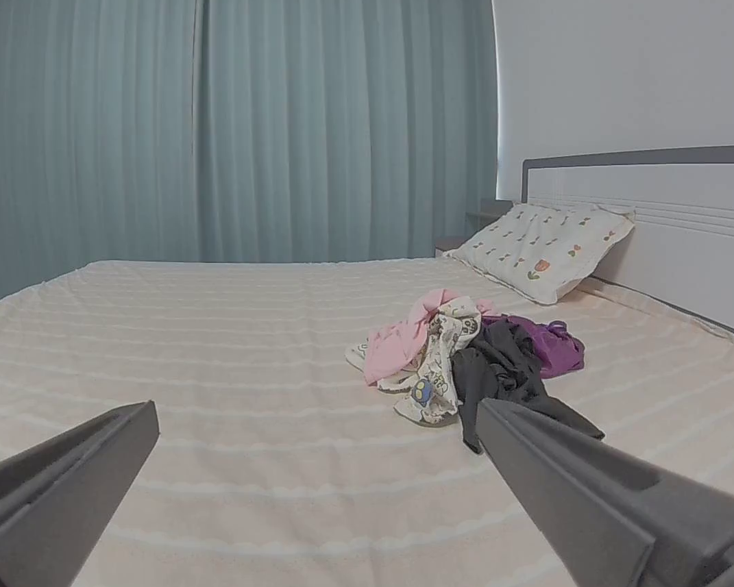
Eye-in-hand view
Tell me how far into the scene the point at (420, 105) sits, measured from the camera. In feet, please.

5.6 feet or so.

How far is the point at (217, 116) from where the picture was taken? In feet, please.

5.1 feet or so.

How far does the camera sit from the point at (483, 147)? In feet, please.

Approximately 6.0 feet.

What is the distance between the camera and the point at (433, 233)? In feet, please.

Somewhere near 6.4 feet.

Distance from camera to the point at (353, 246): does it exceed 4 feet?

Yes

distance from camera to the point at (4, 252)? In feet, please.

The depth is 5.1 feet.

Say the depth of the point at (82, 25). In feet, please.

It's roughly 4.1 feet from the lens.

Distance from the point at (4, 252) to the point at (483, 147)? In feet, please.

9.9 feet

